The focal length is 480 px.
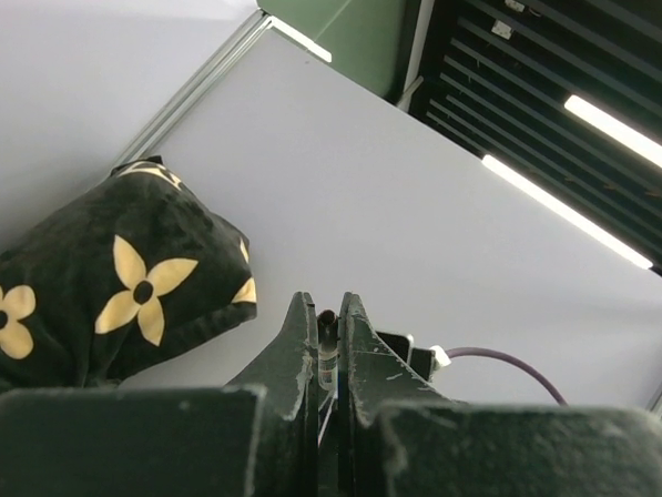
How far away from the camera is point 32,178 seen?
789 mm

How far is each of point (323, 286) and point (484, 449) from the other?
83.2 cm

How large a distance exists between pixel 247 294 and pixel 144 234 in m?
0.181

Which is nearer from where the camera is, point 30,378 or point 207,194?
point 30,378

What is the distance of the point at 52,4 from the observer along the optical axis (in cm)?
63.5

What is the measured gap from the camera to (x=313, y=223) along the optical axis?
0.891m

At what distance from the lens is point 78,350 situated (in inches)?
25.30

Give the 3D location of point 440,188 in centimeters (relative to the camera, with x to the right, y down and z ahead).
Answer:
(20.5, -11.3, 89.6)

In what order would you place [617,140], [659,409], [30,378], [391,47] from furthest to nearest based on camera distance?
[391,47] → [617,140] → [659,409] → [30,378]

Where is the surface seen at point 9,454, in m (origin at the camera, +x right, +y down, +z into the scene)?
(-0.022, 0.014, 0.032)

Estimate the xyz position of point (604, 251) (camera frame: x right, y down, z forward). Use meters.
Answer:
(0.494, 0.005, 0.859)

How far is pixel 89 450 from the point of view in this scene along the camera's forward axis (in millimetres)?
32

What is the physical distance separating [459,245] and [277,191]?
0.352m

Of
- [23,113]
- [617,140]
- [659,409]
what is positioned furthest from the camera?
[617,140]

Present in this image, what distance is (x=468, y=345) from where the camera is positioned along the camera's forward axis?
825 mm

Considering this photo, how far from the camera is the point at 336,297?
0.857 meters

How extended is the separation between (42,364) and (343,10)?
1762 millimetres

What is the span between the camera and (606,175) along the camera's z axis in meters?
2.644

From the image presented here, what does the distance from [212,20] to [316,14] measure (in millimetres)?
977

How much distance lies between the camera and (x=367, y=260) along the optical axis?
87.0 cm

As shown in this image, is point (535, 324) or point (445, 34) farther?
point (445, 34)

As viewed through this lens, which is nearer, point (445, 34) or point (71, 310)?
point (71, 310)

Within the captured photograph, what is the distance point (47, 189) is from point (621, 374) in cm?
104.2
